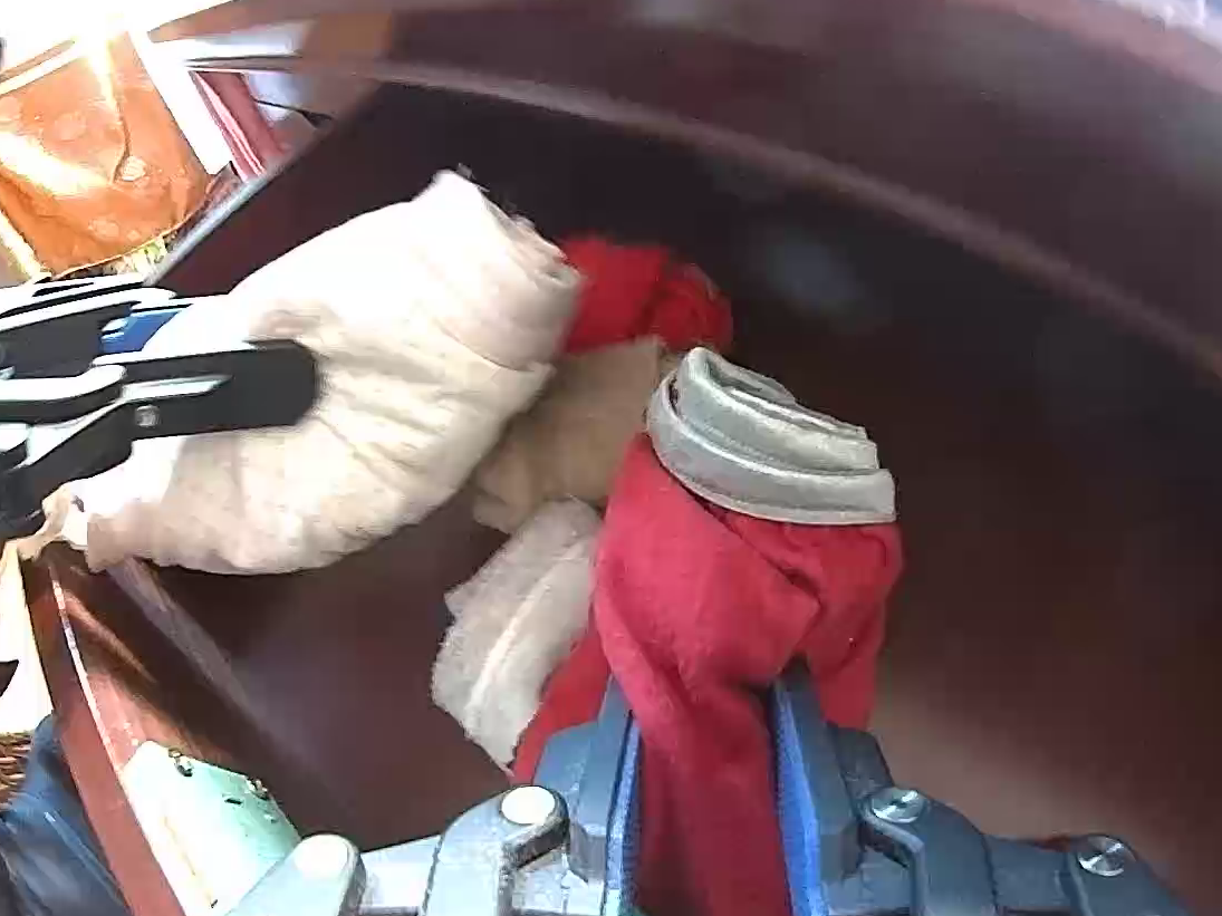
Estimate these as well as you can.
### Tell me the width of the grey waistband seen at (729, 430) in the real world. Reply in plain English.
From the image, the width of the grey waistband seen at (729, 430) is estimated at 0.8 inches.

